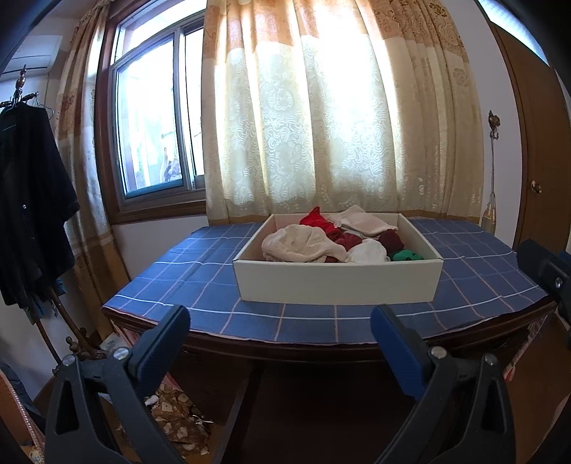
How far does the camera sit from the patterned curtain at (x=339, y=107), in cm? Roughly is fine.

around 61 cm

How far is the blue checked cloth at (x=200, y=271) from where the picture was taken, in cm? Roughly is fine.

around 52 cm

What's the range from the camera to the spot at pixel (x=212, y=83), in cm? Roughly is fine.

around 63 cm

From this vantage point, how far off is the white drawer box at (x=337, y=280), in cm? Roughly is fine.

around 34 cm

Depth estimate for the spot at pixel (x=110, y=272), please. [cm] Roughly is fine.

around 107 cm

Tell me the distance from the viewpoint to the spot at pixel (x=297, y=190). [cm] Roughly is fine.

around 77 cm

